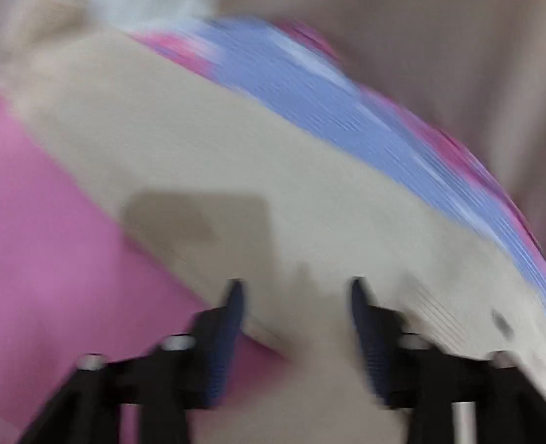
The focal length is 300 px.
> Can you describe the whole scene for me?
Two dark gripper fingers reach in from the bottom of a blurry view. Beyond them is a wide pale cream or beige area that looks like cloth, with pink on the left and a blue strip edged in pink on the upper right. A brownish-grey area fills the top right corner, and shadows fall on the pale area.
> Which has more distance from the camera: the spot located at x=209, y=142 or the point at x=523, y=258?
Farther: the point at x=523, y=258
> Work out how far the point at x=508, y=161 is from the camera's viewpoint. Use meters. A rough figure will do.
0.29 m or so.
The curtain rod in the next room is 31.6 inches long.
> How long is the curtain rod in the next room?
31.6 inches
> What's the front-to-back distance from the point at x=131, y=279 to the point at x=326, y=20, relative to the camera? Use meters. A rough figure will do.
Roughly 0.18 m.
> The point at x=393, y=287 vs the point at x=326, y=98, which is nearer the lens?
The point at x=393, y=287.
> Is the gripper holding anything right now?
No, its two dark fingers are apart and nothing can be seen gripped between them.
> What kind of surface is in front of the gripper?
It looks like soft fabric, with a blurry pink area and a pale cream or beige cloth lying across it.
